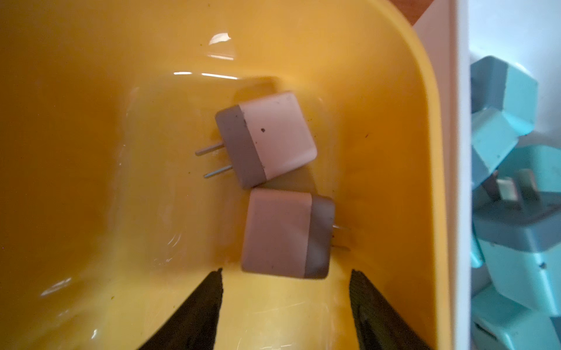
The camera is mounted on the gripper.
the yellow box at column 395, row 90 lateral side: right
